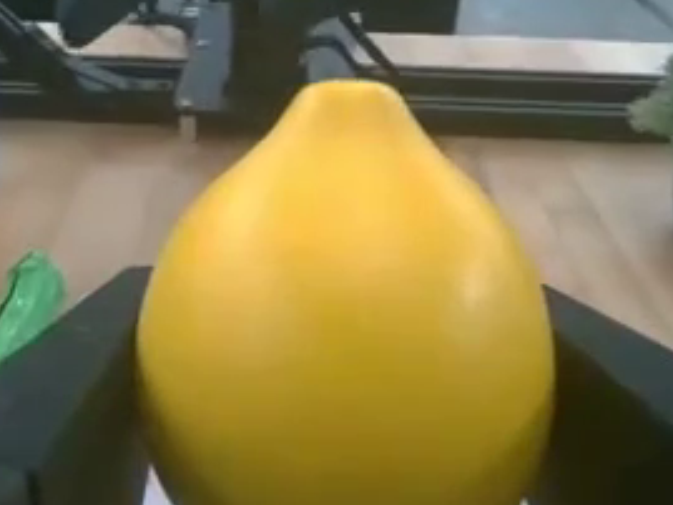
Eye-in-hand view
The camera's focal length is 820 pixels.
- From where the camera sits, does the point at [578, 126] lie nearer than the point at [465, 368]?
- no
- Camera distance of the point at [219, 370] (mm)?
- approx. 76 mm
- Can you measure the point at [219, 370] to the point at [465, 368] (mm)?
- approx. 22 mm
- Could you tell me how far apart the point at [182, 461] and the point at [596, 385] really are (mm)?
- approx. 41 mm
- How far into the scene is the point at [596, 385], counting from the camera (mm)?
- approx. 83 mm
